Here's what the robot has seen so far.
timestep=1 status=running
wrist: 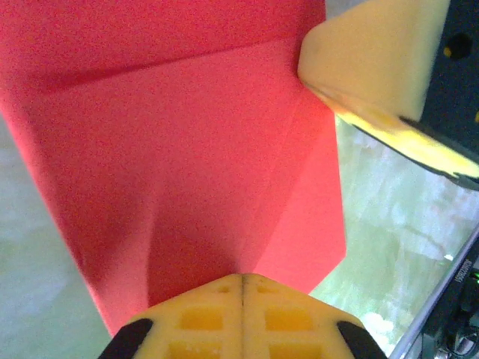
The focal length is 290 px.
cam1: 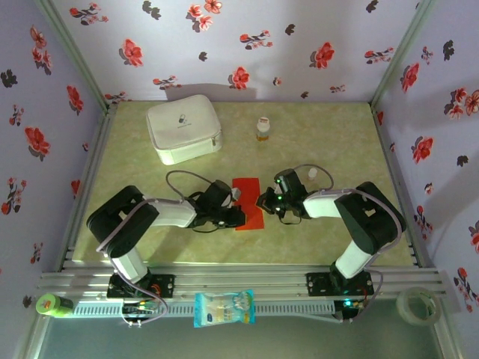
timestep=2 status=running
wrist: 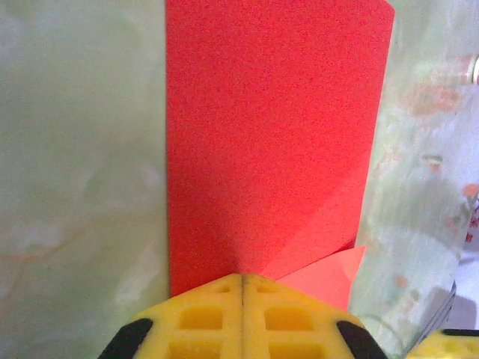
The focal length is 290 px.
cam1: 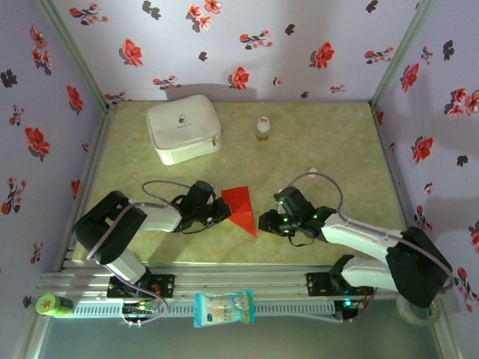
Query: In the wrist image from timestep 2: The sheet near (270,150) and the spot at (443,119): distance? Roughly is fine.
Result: The actual distance between the sheet near (270,150) and the spot at (443,119) is close to 218 mm.
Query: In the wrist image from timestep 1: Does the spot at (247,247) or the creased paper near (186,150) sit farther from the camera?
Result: Of the spot at (247,247) and the creased paper near (186,150), the one farther from the camera is the spot at (247,247).
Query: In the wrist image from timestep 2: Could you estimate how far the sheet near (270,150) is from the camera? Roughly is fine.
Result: The sheet near (270,150) has a depth from the camera of 91 mm.
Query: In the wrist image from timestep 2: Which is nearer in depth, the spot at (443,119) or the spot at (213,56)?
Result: Between the spot at (443,119) and the spot at (213,56), the one that comes first in depth is the spot at (213,56).
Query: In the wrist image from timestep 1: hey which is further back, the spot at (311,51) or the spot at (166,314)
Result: Looking at the spot at (311,51) and the spot at (166,314), the one further back is the spot at (311,51).
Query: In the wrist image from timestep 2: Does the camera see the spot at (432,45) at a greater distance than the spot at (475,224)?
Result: No.
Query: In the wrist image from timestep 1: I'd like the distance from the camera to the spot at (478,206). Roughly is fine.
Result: From where the picture was taken, the spot at (478,206) is about 330 mm away.
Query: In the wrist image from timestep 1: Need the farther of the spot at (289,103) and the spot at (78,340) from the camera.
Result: Depth comparison of the spot at (289,103) and the spot at (78,340): the farther is the spot at (289,103).
